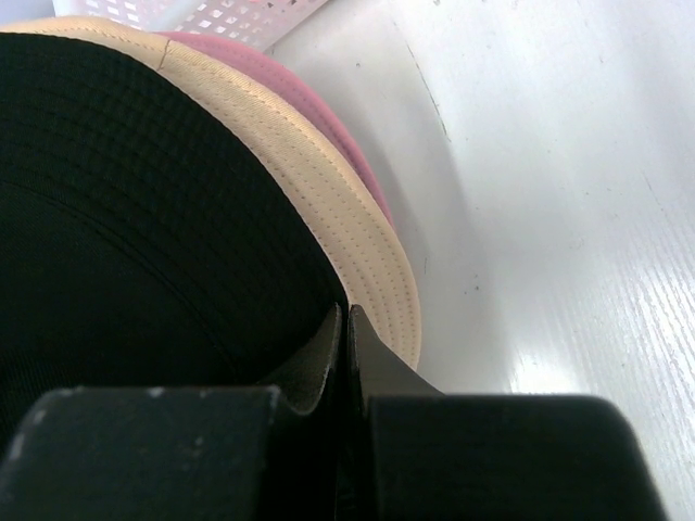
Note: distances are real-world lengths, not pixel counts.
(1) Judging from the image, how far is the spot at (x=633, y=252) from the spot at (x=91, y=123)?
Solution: About 24.1 cm
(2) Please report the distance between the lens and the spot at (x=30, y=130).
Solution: About 12.4 cm
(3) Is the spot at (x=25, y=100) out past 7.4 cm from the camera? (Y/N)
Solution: Y
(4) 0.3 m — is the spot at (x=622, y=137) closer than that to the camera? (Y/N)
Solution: Y
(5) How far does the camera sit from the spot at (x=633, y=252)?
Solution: About 21.3 cm
